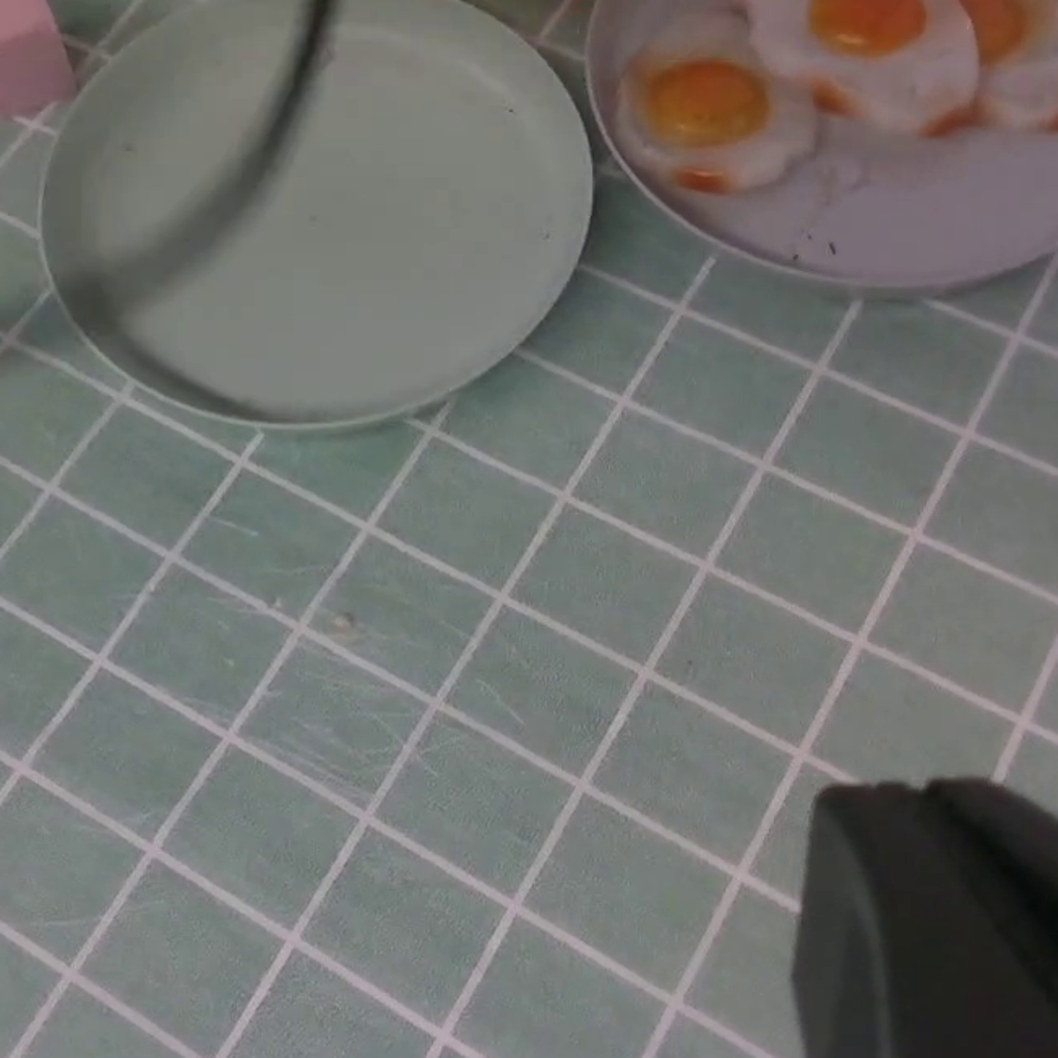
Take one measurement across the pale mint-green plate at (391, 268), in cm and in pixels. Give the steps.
True size ≈ 18.8 cm
Edge pixels: (40, 224), (591, 185)
Apparent size = √((591 - 40)² + (224 - 185)²) = 552 px
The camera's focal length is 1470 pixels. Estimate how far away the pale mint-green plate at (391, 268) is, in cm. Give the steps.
Depth = focal length · true size / apparent size = 1470 · 18.8 / 552 = 50.1 cm
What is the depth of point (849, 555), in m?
0.443
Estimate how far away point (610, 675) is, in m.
0.435
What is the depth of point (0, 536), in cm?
47.6
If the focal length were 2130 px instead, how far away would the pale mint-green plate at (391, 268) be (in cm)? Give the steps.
Depth = focal length · true size / apparent size = 2130 · 18.8 / 552 = 72.5 cm
